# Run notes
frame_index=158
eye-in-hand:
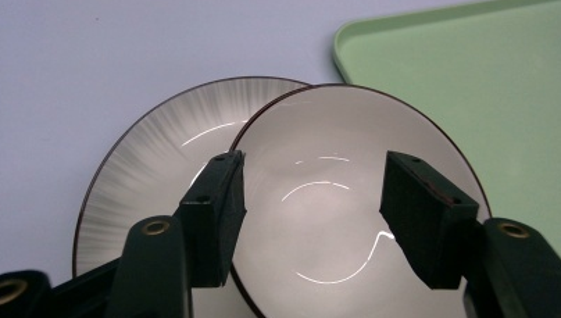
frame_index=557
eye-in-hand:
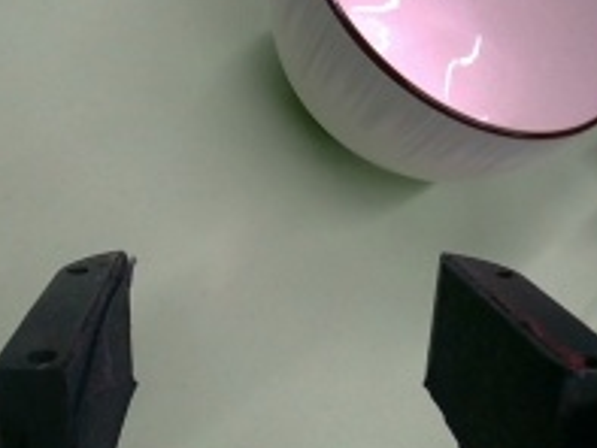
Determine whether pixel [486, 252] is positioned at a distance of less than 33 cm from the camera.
yes
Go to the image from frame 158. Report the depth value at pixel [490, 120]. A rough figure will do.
24 cm
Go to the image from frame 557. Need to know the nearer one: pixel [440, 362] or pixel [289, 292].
pixel [440, 362]
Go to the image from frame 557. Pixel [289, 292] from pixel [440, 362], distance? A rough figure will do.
11 cm
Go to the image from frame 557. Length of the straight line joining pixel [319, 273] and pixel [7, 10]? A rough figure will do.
13 cm
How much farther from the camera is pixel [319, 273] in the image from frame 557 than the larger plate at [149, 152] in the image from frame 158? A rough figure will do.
4 cm
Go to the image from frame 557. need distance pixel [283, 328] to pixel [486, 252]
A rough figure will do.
9 cm
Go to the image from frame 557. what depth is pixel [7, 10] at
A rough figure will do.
21 cm
